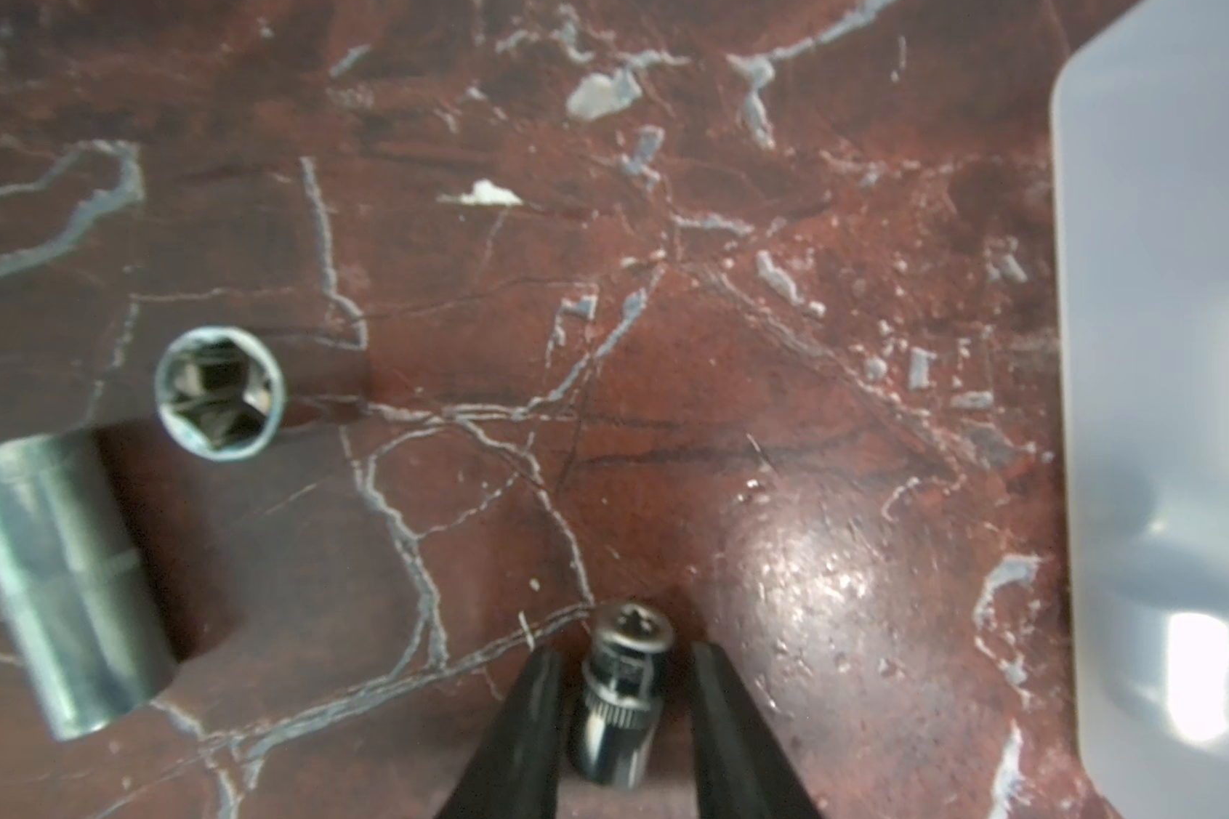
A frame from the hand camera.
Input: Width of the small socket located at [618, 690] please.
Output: around 0.015 m
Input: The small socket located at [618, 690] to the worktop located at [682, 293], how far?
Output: around 0.070 m
